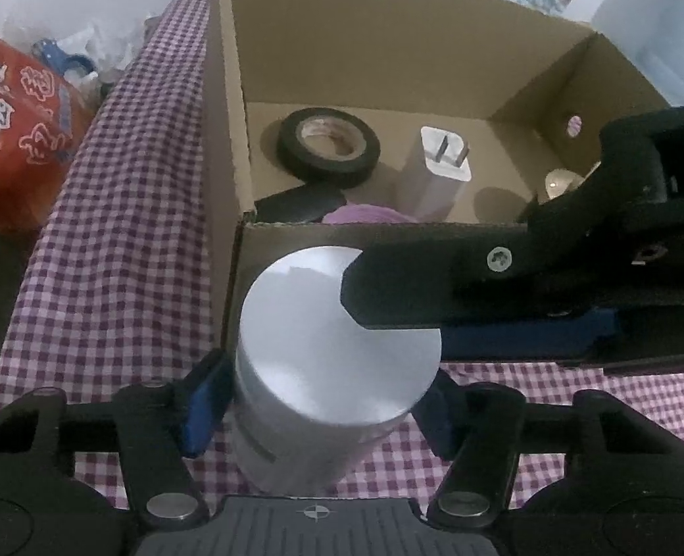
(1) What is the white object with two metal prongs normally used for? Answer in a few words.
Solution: Plugging into an outlet to charge devices
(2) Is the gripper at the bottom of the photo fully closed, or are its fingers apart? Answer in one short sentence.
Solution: Its fingers are apart, with a white cylinder between them.
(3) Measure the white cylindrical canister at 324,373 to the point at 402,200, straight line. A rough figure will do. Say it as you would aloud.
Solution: Nineteen centimetres
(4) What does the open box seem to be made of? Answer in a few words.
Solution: Brown cardboard
